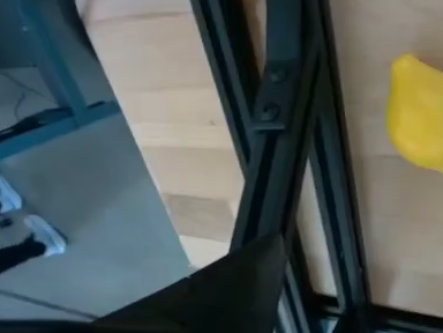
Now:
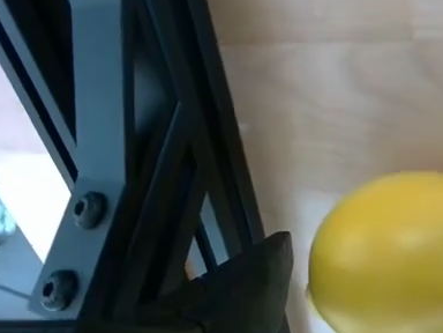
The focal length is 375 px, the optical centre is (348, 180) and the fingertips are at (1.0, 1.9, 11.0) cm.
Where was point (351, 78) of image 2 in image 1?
[406, 4]
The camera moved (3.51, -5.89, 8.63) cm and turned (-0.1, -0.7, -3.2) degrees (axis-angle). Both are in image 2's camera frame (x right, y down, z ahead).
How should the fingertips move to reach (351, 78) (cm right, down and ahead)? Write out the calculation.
In image 1: (406, 4)
Lens distortion: small
With the camera's turn undone = (406, 4) rotated by (0.1, 0.7, 3.2) degrees = (421, 6)
Parallax in y = 6 − 78 = -72 px
Pixels from centre = 6 − 180 = -174 px
Depth = (focal length × move down − pixels from centre × move ahead) / parallax = (375 × (-5.89) − (-174) × 8.63) / (-72) = (-2208.75 − (-1501.62)) / (-72) = -707.13 / (-72) = 9.8 cm
Right of the camera = (x − centre x) × depth / focal length = (351 − 348) × 9.8 / 375 = 0.1 cm
Down from the camera = (y − centre y) × depth / focal length = (78 − 180) × 9.8 / 375 = -2.7 cm
From the fingertips = (right, down, depth) − fingertips = (0.1, -2.7, 9.8) − (1.0, 1.9, 11.0) = (-0.9, -4.6, -1.2) cm
Between the fingers? no
